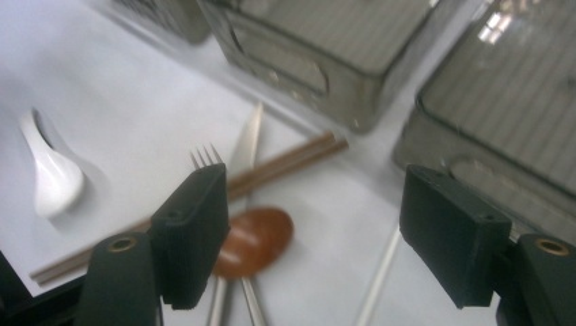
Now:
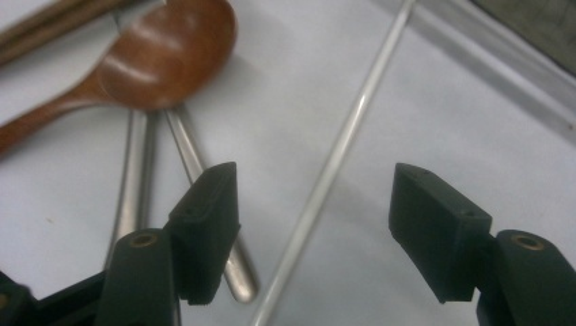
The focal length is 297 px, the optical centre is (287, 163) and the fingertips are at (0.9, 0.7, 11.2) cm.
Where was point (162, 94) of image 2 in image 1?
[239, 267]
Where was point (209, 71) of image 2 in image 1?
[274, 254]
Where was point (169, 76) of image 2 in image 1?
[245, 256]
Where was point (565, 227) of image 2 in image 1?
out of view
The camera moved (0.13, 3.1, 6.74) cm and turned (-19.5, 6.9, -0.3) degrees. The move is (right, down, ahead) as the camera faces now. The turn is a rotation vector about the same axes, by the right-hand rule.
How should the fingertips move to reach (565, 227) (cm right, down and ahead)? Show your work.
Same point in image 1: out of view, so can't triangulate
Estimated depth: about 13.6 cm
Right of the camera: about 12.9 cm
Down from the camera: about 3.0 cm
Offset = (right, down, depth) - fingertips = (12.9, 3.0, 13.6) - (0.9, 0.7, 11.2) = (12.0, 2.3, 2.4) cm
Between the fingers? no
